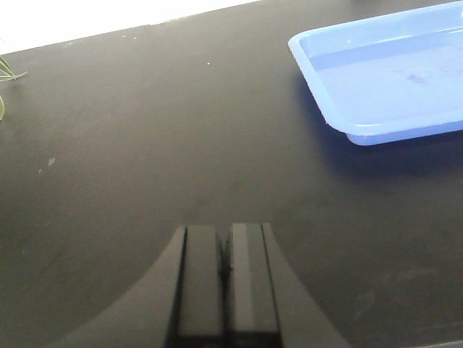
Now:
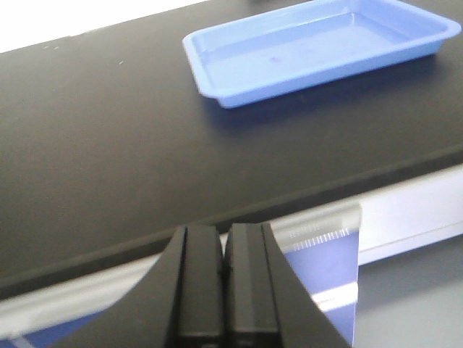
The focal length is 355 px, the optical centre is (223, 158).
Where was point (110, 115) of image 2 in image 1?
[199, 134]
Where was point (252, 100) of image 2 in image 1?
[397, 139]
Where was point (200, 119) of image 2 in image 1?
[320, 157]
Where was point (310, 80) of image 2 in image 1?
out of view
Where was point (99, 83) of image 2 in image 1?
[184, 87]
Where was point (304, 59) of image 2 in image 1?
[459, 82]
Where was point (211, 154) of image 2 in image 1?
[344, 218]
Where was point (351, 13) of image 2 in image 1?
out of view
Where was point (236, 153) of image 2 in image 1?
[383, 223]
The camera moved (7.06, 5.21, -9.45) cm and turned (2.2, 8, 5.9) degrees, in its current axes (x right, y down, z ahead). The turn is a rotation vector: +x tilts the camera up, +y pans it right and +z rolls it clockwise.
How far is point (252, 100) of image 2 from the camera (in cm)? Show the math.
Same point in image 1: (397, 139)
Lens distortion: small
With the camera's turn undone = (397, 139) rotated by (-2.2, -8, -5.9) degrees = (337, 139)
Disparity in x = 337 - 252 = 85 px
Pixels from centre = 337 - 223 = 114 px
Depth = (focal length × move right - pixels from centre × move ahead) / disparity = (355 × 7.06 - 114 × (-9.45)) / 85 = (2506.3 - (-1077.3)) / 85 = 3583.6 / 85 = 42.2 cm
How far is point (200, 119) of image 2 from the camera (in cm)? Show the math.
Same point in image 1: (320, 157)
Lens distortion: small
With the camera's turn undone = (320, 157) rotated by (-2.2, -8, -5.9) degrees = (269, 163)
Disparity in x = 269 - 200 = 69 px
Pixels from centre = 269 - 223 = 46 px
Depth = (focal length × move right - pixels from centre × move ahead) / disparity = (355 × 7.06 - 46 × (-9.45)) / 69 = (2506.3 - (-434.7)) / 69 = 2941 / 69 = 42.6 cm
